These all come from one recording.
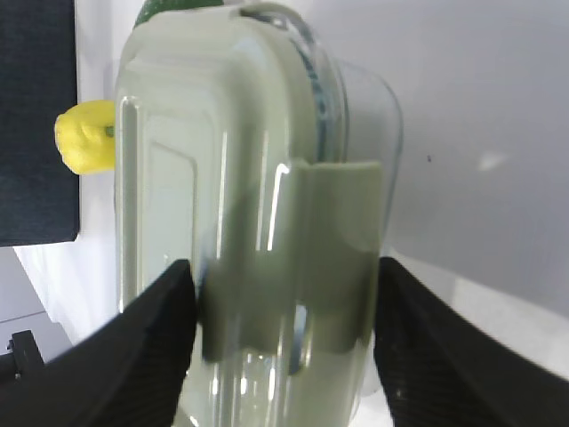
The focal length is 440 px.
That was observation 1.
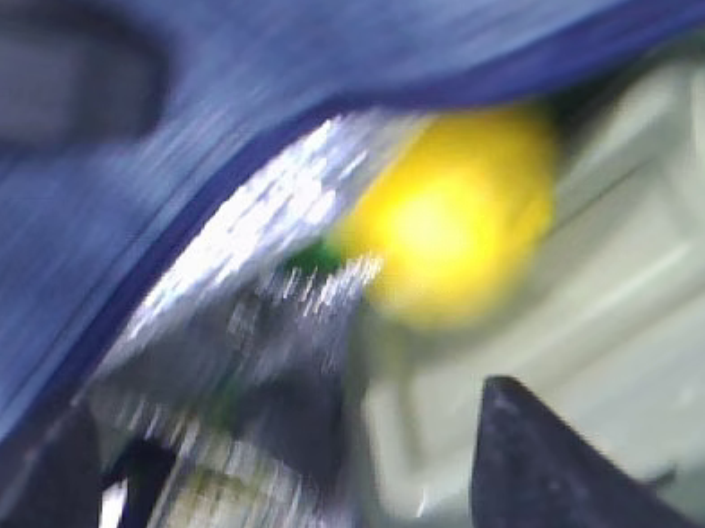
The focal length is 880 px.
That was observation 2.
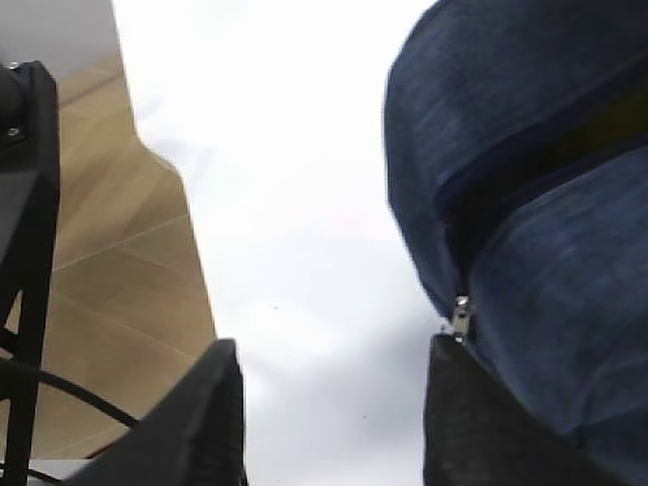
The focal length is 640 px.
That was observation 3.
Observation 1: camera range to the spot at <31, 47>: 35.3 cm.
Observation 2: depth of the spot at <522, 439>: 10.1 cm.
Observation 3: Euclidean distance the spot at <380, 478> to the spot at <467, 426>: 23.9 cm.
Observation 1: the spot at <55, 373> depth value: 6.9 cm.
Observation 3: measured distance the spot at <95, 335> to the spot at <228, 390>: 133.5 cm.
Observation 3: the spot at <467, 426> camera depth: 8.9 cm.
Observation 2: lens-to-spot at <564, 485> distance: 9.1 cm.
